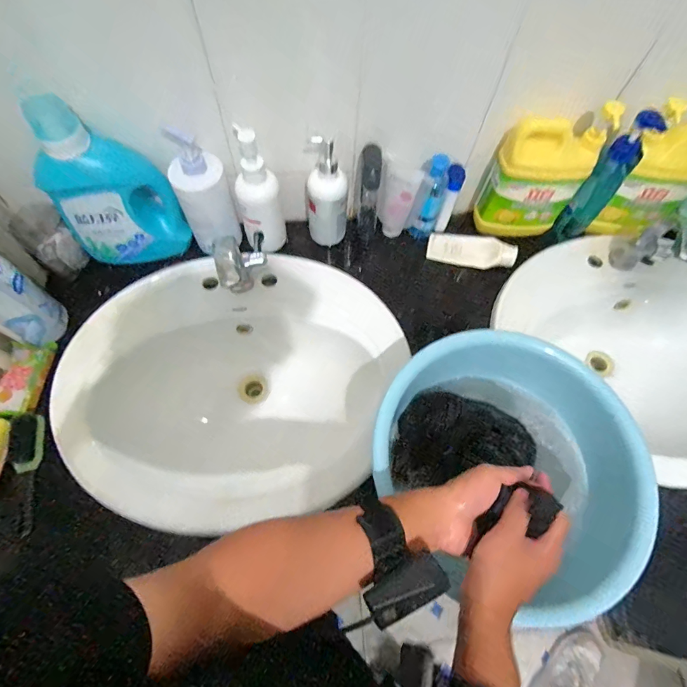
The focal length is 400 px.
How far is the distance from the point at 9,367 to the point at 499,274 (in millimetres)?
818

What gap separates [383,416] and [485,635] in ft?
0.766

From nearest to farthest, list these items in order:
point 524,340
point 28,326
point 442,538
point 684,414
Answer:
point 442,538, point 524,340, point 28,326, point 684,414

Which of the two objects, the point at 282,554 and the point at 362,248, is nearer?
the point at 282,554

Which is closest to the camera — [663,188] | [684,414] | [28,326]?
[28,326]

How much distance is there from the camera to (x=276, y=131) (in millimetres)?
602

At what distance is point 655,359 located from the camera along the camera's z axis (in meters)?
0.772

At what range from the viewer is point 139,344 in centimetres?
63.9

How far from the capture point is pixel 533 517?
0.386m

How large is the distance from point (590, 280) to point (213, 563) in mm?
778

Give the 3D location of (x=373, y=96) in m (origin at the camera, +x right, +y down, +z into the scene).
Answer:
(0.043, -0.358, 0.575)

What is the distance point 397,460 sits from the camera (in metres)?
0.555

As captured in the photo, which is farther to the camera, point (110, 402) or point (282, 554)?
point (110, 402)

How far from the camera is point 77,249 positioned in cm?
65.1

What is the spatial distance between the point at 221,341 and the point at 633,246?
0.738 meters

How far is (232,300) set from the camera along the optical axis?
2.224 ft

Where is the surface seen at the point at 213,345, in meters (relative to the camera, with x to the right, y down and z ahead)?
(-0.224, 0.004, 0.681)

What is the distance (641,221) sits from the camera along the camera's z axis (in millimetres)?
710

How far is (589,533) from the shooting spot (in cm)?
49.7

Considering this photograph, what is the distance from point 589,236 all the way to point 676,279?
184mm

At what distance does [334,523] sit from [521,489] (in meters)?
0.194

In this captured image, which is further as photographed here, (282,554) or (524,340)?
(524,340)

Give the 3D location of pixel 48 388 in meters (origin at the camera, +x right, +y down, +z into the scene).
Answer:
(-0.443, 0.067, 0.596)
